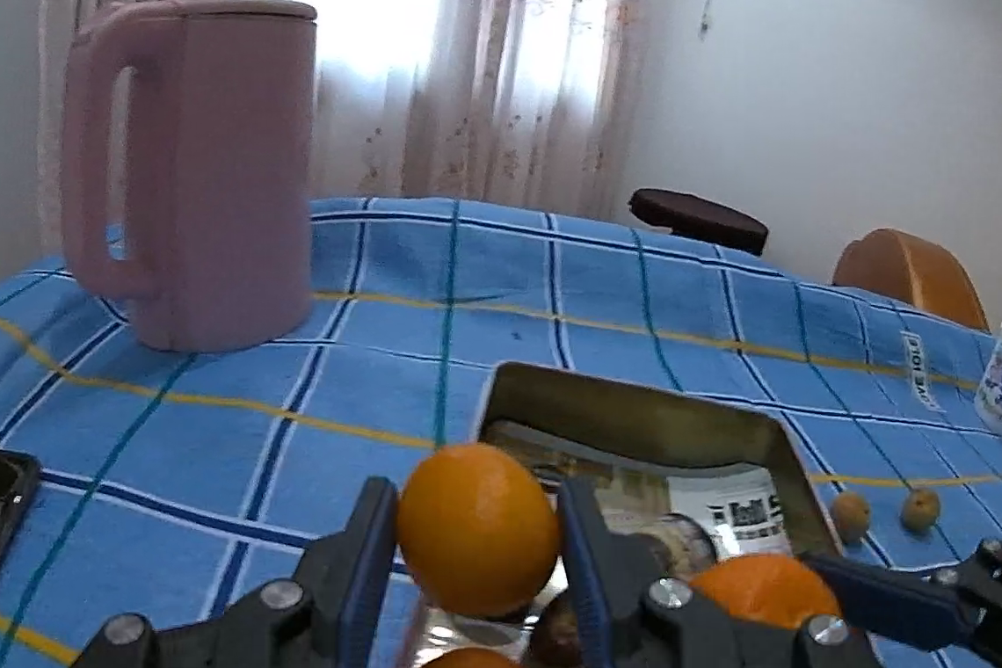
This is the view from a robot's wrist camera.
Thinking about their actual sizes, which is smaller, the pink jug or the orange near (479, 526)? The orange
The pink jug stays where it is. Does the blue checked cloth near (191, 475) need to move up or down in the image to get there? Up
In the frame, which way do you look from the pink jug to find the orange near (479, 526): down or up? Down
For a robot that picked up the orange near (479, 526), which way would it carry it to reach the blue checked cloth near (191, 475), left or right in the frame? Left
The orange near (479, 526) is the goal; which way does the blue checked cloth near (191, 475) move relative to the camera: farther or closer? Closer
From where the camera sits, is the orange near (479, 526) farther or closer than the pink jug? Closer
